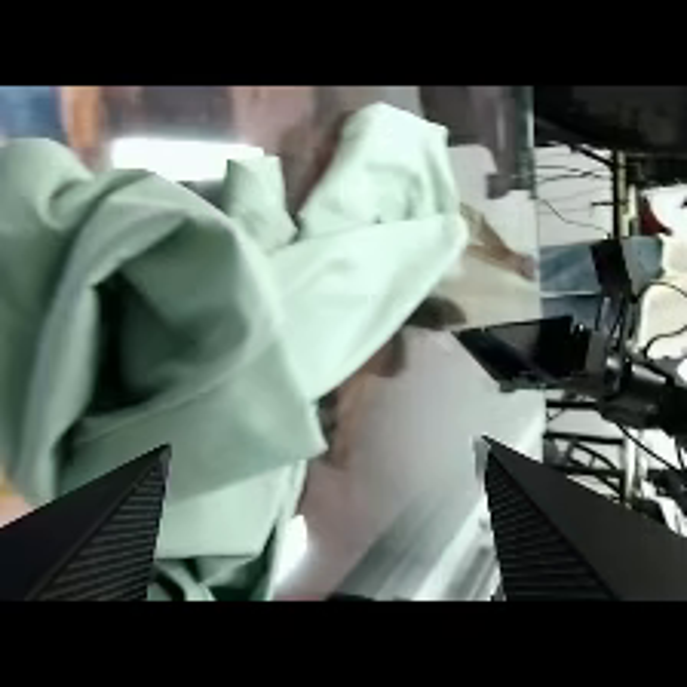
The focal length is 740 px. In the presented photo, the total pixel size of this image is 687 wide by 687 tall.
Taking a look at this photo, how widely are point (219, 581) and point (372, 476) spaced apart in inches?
9.57

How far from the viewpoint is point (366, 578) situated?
60.3 centimetres

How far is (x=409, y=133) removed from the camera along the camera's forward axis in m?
0.628

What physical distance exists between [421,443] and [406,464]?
0.139 ft

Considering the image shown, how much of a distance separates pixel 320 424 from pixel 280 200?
0.163m

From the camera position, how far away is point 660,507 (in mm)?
2748

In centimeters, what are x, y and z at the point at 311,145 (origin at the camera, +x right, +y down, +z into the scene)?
(-0.6, -14.2, 49.8)

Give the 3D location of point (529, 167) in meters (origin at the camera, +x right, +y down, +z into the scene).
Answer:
(0.316, -0.285, 1.112)

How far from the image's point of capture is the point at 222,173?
0.406m

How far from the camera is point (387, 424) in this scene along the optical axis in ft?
2.088

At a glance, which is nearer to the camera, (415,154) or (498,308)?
(415,154)

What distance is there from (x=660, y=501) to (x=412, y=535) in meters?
2.424

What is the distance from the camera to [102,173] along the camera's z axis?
0.319m

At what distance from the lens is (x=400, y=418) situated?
662 mm

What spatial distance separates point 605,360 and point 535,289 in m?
0.505

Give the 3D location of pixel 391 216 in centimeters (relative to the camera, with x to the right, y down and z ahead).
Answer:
(5.9, -11.5, 60.9)

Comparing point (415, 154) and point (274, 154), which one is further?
point (415, 154)

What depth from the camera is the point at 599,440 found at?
9.907 feet

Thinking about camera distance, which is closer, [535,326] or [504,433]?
[535,326]

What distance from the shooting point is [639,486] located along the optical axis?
2.867 m

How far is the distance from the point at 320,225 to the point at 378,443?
0.206 meters

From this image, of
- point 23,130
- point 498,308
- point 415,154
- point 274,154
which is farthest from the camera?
point 498,308

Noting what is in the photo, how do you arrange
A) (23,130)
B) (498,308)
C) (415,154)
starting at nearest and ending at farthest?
1. (23,130)
2. (415,154)
3. (498,308)
